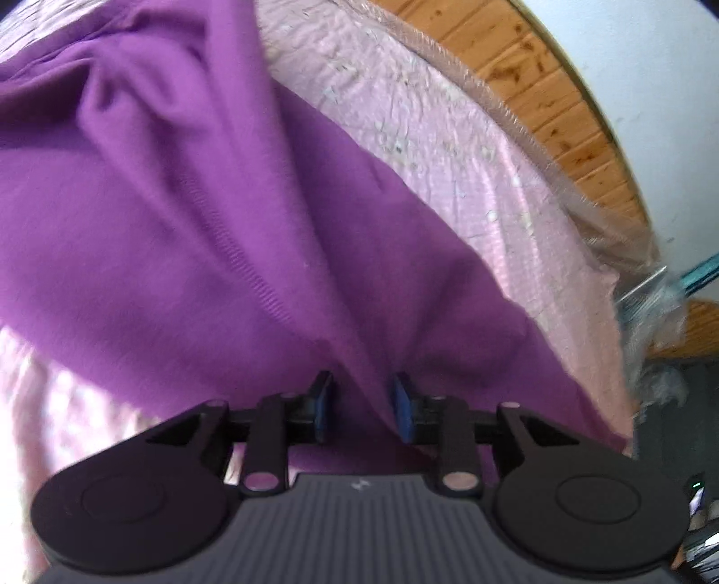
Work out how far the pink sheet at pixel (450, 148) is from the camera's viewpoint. 43.7 centimeters
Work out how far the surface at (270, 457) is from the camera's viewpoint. 6.7 centimeters
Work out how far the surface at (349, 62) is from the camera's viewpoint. 35.5 centimeters
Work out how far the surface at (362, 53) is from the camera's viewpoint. 39.2 centimeters
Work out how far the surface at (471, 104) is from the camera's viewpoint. 53.5 centimeters
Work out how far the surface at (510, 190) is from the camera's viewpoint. 54.4 centimeters
